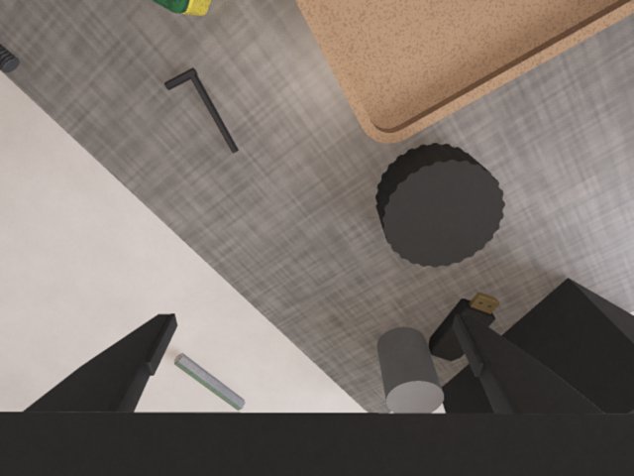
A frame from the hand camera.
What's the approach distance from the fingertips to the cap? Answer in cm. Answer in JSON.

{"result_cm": 4.1}

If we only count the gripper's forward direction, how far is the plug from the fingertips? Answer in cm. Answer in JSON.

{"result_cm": 5.7}

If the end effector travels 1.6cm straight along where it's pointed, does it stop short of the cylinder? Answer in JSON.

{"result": true}

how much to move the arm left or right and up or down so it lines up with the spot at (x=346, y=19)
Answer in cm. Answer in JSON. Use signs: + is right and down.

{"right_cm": 1.2, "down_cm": -9.6}

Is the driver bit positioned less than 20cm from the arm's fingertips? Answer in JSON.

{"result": true}

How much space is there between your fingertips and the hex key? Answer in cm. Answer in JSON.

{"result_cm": 10.3}

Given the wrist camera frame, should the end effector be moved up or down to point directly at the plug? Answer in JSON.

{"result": "down"}

